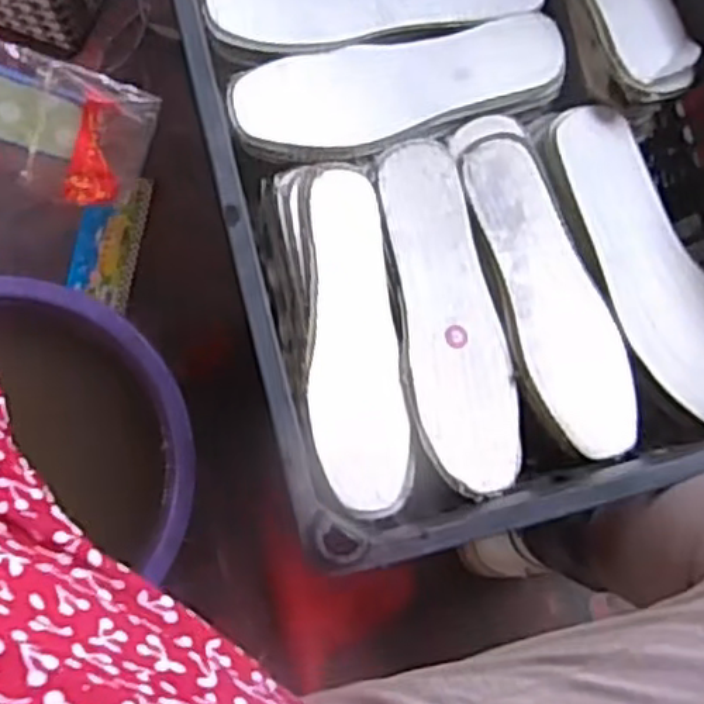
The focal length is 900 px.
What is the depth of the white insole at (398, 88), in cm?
60.0
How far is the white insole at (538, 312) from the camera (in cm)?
59.2
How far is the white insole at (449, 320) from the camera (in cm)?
57.7
